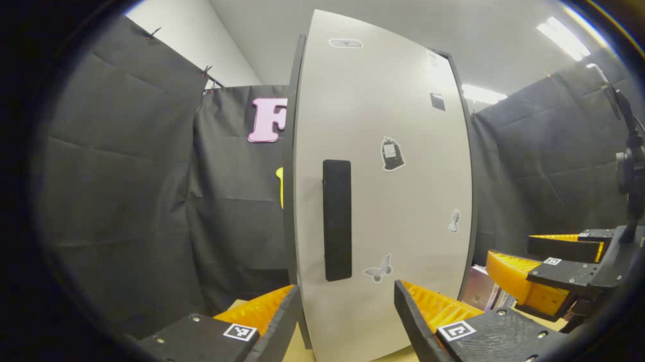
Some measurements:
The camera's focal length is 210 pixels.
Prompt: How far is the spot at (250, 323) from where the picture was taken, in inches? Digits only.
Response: 3.6

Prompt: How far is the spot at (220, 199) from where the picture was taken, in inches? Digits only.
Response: 40.3

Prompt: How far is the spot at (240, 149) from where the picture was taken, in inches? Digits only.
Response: 43.6

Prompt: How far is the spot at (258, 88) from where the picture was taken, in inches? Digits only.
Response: 47.6

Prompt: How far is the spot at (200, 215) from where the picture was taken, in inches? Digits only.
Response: 38.7

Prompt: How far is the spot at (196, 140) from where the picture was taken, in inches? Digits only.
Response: 42.0

